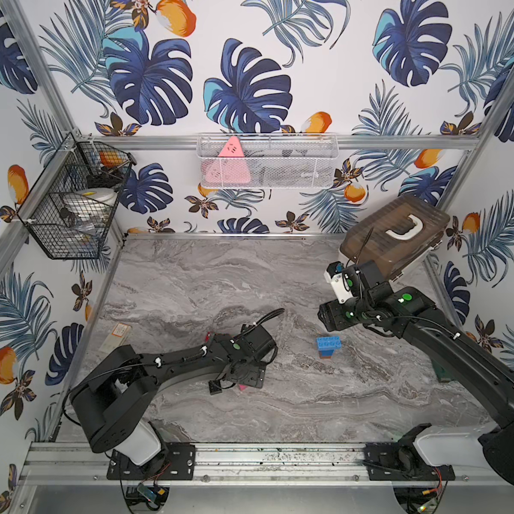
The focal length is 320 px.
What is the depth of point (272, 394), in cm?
86.7
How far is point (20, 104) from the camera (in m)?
0.754
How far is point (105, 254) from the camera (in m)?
1.181
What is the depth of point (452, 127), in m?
0.938
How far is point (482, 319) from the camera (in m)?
0.954
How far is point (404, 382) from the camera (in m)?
0.890
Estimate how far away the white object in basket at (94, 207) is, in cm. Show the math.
Edge pixels: (72, 207), (115, 207)
Physical size ≈ 11.0 cm
Size in pixels = 115 - 72 = 43 px
Depth = focal length * physical size / size in pixels = 320 * 11.0 / 43 = 81.9 cm
